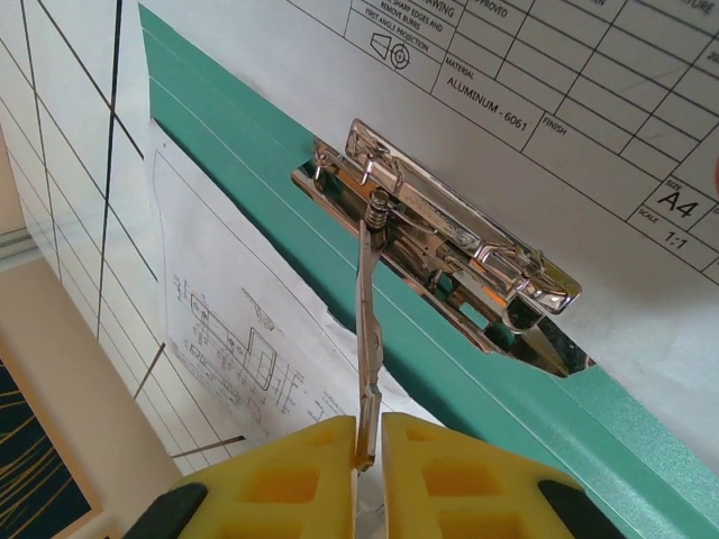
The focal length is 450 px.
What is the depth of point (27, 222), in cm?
62.2
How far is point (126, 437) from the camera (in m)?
0.650
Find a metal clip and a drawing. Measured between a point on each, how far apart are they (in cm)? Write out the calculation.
Metal clip: at (492, 285), depth ~ 11.4 cm
Drawing: at (380, 42), depth ~ 10.8 cm
Gap in the image plane ~ 6.7 cm
Depth gap = 11.4 - 10.8 = 0.6 cm
Total distance = sqrt(gap in the image plane**2 + depth gap**2) = sqrt(6.7**2 + 0.6**2) = 6.7 cm
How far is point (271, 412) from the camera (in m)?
0.267
